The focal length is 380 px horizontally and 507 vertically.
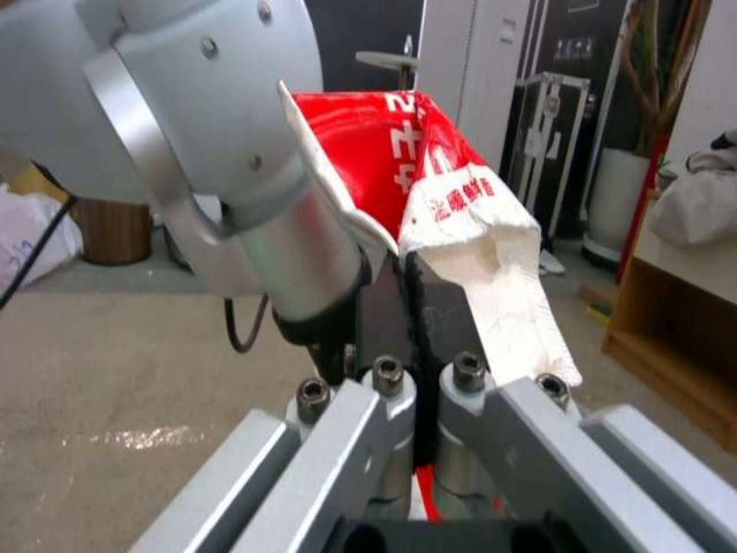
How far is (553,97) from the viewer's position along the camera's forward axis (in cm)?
197.0

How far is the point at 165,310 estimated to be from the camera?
3.788 feet

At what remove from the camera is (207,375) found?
36.63 inches

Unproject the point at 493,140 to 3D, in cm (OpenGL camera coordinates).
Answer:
(60.7, 49.8, -183.8)

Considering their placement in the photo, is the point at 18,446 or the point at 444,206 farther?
the point at 18,446

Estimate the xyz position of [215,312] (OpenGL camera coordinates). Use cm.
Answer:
(-49.1, -8.7, -118.5)

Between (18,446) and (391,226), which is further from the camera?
(18,446)

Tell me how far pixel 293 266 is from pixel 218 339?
0.925 metres

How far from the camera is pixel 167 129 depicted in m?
0.190

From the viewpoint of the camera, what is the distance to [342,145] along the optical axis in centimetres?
14.6

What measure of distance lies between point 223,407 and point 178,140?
75.2cm

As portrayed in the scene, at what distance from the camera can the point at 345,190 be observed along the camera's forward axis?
5.50 inches

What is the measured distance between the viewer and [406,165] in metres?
0.152

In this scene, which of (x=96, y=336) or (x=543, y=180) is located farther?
(x=543, y=180)

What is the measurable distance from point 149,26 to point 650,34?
262.1 centimetres

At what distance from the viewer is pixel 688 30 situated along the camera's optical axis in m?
1.938

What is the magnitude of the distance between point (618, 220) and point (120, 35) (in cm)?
227.6

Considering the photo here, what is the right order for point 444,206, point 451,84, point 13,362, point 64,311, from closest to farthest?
1. point 444,206
2. point 13,362
3. point 64,311
4. point 451,84

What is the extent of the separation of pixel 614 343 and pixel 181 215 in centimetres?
141.4

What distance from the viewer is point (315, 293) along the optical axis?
24.5 cm

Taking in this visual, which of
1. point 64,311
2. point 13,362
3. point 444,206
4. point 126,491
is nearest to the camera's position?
point 444,206

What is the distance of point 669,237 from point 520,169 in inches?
45.58

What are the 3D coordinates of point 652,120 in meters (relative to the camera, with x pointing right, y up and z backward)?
(1.520, 0.629, -2.003)
